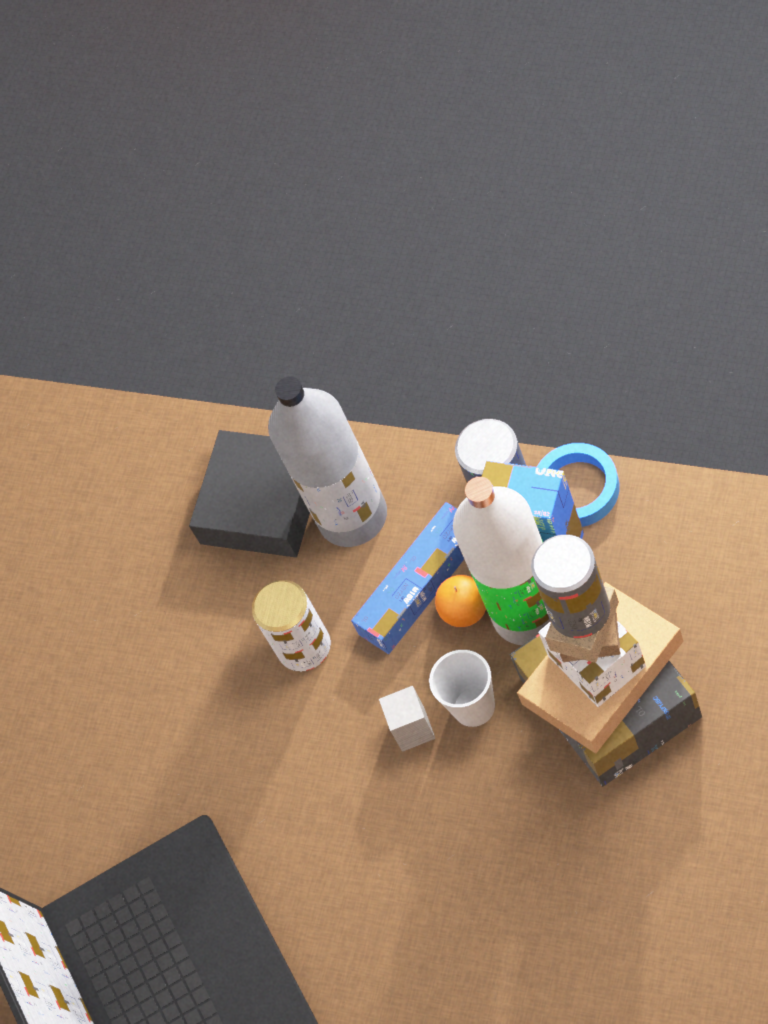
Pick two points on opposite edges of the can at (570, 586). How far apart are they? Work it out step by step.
Real size ≈ 6.4 cm
Opposite edges: (541, 596), (600, 577)
Size in pixels = sqrt((600 - 541)^2 + (596 - 577)^2) = 62 px
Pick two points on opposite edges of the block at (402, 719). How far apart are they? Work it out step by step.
Real size ≈ 4.4 cm
Opposite edges: (389, 725), (425, 711)
Size in pixels = sqrt((425 - 389)^2 + (725 - 711)^2) = 39 px
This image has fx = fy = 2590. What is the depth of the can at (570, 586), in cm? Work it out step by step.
Depth = focal length * real size / size in pixels = 2590 * 6.4 / 62 = 267.4 cm
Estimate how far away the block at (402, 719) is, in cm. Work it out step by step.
Depth = focal length * real size / size in pixels = 2590 * 4.4 / 39 = 292.2 cm
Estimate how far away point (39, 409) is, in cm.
333.2
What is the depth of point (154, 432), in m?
3.276
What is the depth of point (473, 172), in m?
4.449
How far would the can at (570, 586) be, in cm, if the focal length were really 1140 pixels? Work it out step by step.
Depth = focal length * real size / size in pixels = 1140 * 6.4 / 62 = 117.7 cm
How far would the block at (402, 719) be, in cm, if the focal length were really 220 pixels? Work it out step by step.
Depth = focal length * real size / size in pixels = 220 * 4.4 / 39 = 24.8 cm
